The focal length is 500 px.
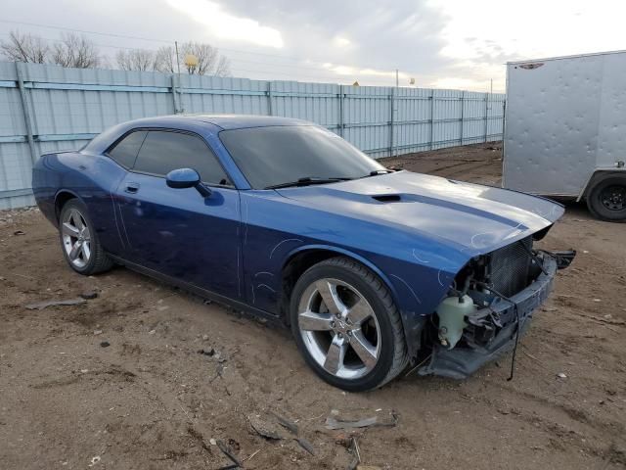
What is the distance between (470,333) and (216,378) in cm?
162

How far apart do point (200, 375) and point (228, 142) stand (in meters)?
1.69

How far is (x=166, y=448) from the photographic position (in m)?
2.56

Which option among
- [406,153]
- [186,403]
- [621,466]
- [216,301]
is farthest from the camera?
[406,153]

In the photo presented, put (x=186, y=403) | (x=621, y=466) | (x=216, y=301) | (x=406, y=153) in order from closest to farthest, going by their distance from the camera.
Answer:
(x=621, y=466), (x=186, y=403), (x=216, y=301), (x=406, y=153)

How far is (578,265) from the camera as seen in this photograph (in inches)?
223

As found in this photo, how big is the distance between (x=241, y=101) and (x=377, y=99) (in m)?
6.44

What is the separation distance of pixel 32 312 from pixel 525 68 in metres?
8.15

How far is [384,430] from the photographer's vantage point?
8.94 feet

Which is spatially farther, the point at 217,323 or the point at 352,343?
the point at 217,323

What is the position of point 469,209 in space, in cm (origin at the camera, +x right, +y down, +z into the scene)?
(98, -16, 315)

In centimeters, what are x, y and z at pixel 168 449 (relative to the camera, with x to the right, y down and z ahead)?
(-73, 109, 255)

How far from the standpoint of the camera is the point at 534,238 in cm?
359

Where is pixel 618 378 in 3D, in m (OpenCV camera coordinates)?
(1.98, 0.93, 3.25)

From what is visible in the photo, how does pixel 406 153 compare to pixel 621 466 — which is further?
pixel 406 153

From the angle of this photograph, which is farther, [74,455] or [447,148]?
[447,148]

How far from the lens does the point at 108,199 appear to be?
4512 mm

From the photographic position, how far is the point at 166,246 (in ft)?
13.1

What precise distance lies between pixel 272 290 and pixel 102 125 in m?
8.21

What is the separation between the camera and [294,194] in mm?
3348

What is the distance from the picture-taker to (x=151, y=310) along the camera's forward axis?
171 inches

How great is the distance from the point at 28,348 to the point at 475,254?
3.20 metres

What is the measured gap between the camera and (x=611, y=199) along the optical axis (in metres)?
8.12
